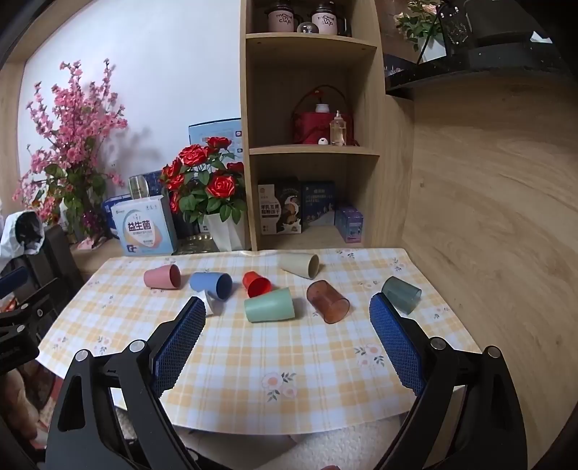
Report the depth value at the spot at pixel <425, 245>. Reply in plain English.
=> About 24 in.
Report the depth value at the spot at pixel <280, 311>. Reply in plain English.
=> About 18 in.
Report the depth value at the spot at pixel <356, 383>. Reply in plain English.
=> About 13 in.
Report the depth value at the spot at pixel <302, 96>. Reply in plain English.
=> About 32 in.
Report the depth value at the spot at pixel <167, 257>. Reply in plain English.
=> About 30 in.
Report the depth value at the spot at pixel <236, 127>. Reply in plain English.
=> About 32 in.
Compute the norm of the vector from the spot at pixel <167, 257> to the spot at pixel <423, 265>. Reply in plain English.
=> I get 36 in.
